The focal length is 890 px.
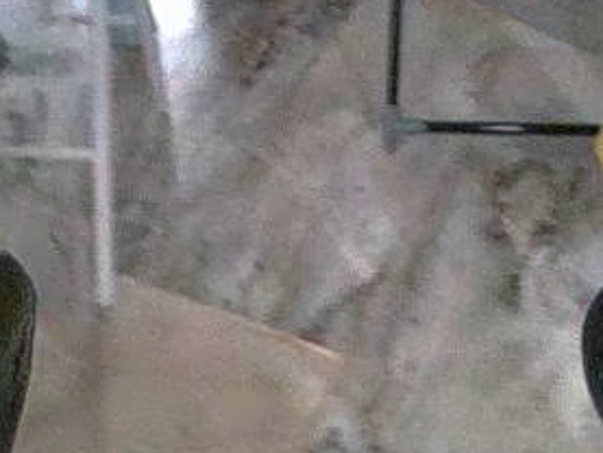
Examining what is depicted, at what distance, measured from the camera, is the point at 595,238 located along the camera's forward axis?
115.9cm

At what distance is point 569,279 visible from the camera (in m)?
1.107

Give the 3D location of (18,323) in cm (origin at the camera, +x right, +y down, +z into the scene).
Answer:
(-3.2, 1.1, 9.6)

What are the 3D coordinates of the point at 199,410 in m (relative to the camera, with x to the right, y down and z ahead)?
(-0.115, 0.205, 0.968)

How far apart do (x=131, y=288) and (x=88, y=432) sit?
21.4 cm

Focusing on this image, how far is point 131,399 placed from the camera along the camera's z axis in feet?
3.204

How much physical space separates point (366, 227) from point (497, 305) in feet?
0.680

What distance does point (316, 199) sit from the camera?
122.9cm

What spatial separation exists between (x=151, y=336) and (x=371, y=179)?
15.74 inches

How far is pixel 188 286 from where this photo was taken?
1.105 metres

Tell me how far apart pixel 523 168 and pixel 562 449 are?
464 millimetres

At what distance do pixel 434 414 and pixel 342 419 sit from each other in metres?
0.100

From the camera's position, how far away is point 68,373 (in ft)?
3.285

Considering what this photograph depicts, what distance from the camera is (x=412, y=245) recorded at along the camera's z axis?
115.6 cm

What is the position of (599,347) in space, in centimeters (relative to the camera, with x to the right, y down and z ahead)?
(3.4, 1.4, 10.2)

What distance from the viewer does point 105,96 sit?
1016mm

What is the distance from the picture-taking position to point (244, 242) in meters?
1.163

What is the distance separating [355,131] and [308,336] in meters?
0.409
